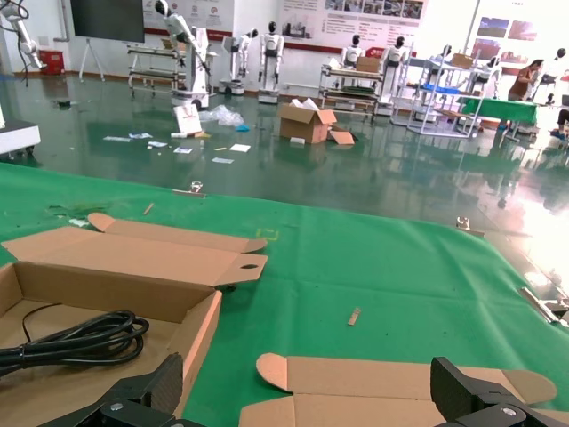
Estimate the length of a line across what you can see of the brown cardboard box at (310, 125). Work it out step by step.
True span ≈ 56.9 cm
Opposite edges: (281, 121), (328, 128)
Span in the image = √((328 − 281)² + (128 − 121)²) = 48 px
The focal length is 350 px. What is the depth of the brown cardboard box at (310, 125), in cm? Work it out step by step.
Depth = focal length × true span ÷ span in the image = 350 × 56.9 ÷ 48 = 414.9 cm
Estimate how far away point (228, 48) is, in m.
5.85
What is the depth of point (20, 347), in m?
0.30
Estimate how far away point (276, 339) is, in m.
0.40
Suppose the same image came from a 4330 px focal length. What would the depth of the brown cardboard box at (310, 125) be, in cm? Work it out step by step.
Depth = focal length × true span ÷ span in the image = 4330 × 56.9 ÷ 48 = 5132.9 cm
